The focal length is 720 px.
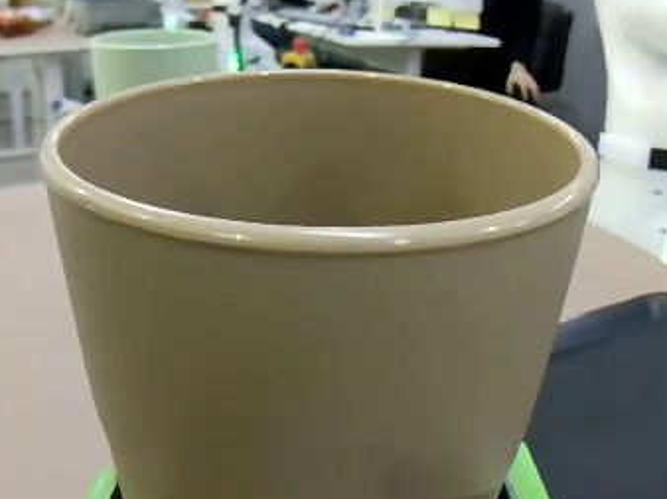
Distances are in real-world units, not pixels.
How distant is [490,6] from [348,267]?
2.598 meters

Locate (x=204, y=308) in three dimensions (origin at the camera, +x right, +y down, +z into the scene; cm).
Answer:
(-1.3, 0.6, 7.0)

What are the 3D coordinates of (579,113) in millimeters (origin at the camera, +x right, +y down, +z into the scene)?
(1305, -708, 3618)

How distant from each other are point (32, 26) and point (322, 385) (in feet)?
6.828

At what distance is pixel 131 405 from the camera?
0.272ft

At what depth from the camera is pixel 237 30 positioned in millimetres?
1951

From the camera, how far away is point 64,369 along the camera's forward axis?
37.9 cm

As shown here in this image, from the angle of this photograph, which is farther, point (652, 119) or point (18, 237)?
point (652, 119)

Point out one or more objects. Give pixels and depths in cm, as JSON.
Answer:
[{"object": "tan cup", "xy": [318, 385], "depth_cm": 7.2}]

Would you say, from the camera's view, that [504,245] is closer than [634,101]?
Yes

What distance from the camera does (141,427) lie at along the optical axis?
84 millimetres

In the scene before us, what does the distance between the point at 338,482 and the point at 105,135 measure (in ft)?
0.211

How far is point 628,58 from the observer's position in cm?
73.9

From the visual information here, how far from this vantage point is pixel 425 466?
8.2 cm

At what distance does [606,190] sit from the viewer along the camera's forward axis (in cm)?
78.7

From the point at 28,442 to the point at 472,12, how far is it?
6.761ft

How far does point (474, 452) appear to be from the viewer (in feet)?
0.284
